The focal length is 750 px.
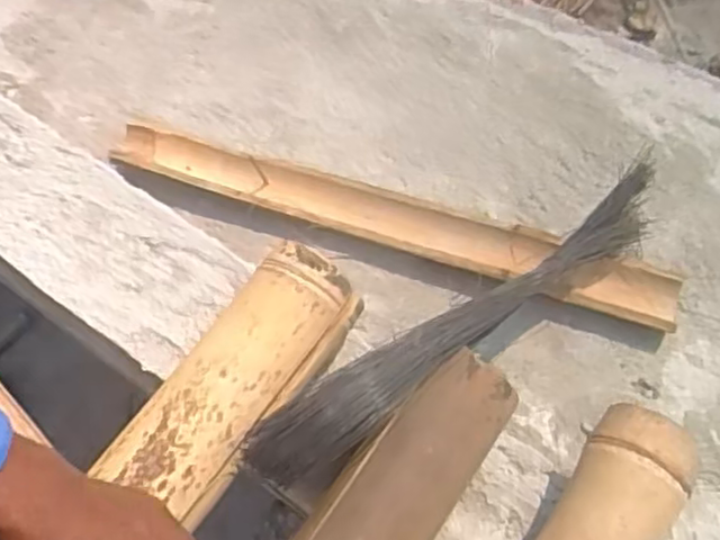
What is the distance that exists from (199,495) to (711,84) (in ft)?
2.299

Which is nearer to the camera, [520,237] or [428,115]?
[520,237]

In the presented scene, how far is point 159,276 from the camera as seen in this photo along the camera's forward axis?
679 millimetres

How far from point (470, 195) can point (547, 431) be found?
10.20 inches

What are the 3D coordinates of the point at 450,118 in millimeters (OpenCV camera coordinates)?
(100, -167, 826)

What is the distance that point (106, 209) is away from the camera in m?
0.710

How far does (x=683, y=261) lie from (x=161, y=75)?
23.69 inches

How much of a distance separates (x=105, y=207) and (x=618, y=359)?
49.8 cm

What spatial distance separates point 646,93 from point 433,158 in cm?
25.7

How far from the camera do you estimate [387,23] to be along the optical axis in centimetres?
89.3

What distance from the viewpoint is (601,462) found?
51.5cm

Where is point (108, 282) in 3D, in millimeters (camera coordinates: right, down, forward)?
(-228, 12, 678)

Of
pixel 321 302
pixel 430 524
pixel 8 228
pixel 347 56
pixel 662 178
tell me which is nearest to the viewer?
pixel 430 524

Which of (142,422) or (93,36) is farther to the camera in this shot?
(93,36)

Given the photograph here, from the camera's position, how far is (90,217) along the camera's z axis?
70.6 centimetres

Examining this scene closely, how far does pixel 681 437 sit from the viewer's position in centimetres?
52.5

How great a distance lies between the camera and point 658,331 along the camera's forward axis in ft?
2.242

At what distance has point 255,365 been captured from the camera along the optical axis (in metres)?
0.545

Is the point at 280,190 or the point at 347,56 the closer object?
the point at 280,190

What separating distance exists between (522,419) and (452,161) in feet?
0.943

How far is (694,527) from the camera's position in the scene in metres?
0.612

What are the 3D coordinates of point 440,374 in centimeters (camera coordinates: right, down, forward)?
(5.7, 7.4, 53.1)

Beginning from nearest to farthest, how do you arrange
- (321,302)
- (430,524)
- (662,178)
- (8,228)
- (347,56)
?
(430,524)
(321,302)
(8,228)
(662,178)
(347,56)
